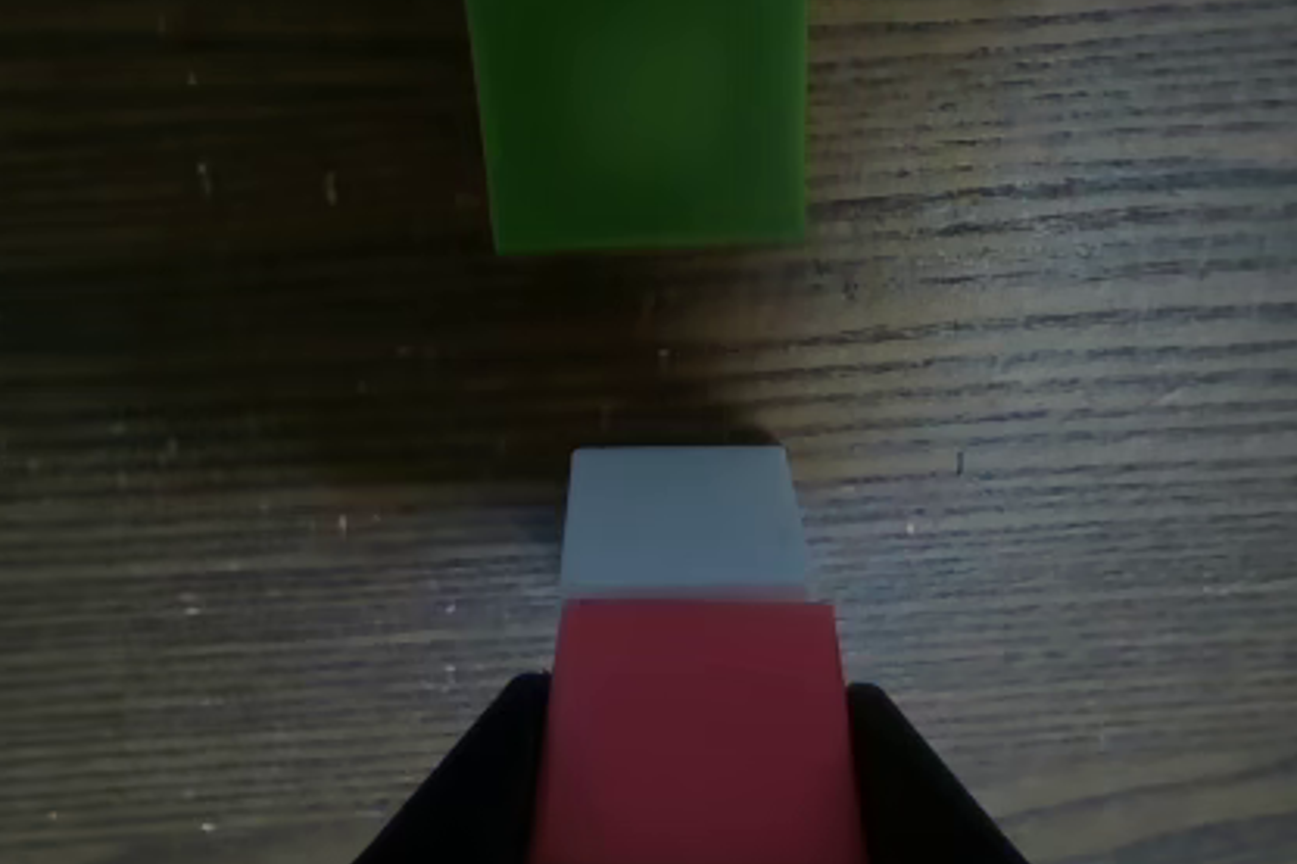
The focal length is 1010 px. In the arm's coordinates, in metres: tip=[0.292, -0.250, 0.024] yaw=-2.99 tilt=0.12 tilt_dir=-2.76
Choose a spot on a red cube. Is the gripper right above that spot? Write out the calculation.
Red cube: at (696, 706)
Going straight down, the gripper lands at: (669, 531)
Gap right in the image: about 0.001 m
Gap up in the image: about 0.012 m (as if seen from straight overhead; perspective puts the point's pixel below the landing spot)
Image right, in the arm's axes = (cos(yaw), sin(yaw)) = (cos(-2.99), sin(-2.99)) = (-0.989, -0.151)
Image up, in the arm's axes = (-sin(yaw), cos(yaw)) = (0.151, -0.989)
Move = gap right * image right + gap up * image up = 0.001 * (-0.989, -0.151) + 0.012 * (0.151, -0.989) = (0.001, -0.012) m
Target = tip + move = (0.292, -0.250) + (0.001, -0.012) = (0.293, -0.262) m
Length of the move = sqrt(0.001^2 + (-0.012)^2) = 0.012 m
Lined up (within 0.02 m)? 0.012 < 0.02, so yes
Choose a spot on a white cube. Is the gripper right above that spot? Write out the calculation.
White cube: at (687, 519)
Going straight down, the gripper lands at: (669, 531)
Gap right in the image: about 0.002 m
Gap up in the image: about 0.013 m
Image right, in the arm's axes = (cos(yaw), sin(yaw)) = (cos(-2.99), sin(-2.99)) = (-0.989, -0.151)
Image up, in the arm's axes = (-sin(yaw), cos(yaw)) = (0.151, -0.989)
Move = gap right * image right + gap up * image up = 0.002 * (-0.989, -0.151) + 0.013 * (0.151, -0.989) = (0.000, -0.013) m
Target = tip + move = (0.292, -0.250) + (0.000, -0.013) = (0.292, -0.263) m
Length of the move = sqrt(0.000^2 + (-0.013)^2) = 0.013 m
Lined up (within 0.02 m)? 0.013 < 0.02, so yes
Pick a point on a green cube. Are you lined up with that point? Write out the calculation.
Green cube: at (640, 76)
Going straight down, the gripper lands at: (669, 531)
Gap right in the image: about -0.002 m
Gap up in the image: about 0.061 m
Image right, in the arm's axes = (cos(yaw), sin(yaw)) = (cos(-2.99), sin(-2.99)) = (-0.989, -0.151)
Image up, in the arm's axes = (-sin(yaw), cos(yaw)) = (0.151, -0.989)
Move = gap right * image right + gap up * image up = -0.002 * (-0.989, -0.151) + 0.061 * (0.151, -0.989) = (0.011, -0.060) m
Target = tip + move = (0.292, -0.250) + (0.011, -0.060) = (0.303, -0.310) m
Length of the move = sqrt(0.011^2 + (-0.060)^2) = 0.061 m
Lined up (within 0.02 m)? 0.061 >= 0.02, so no
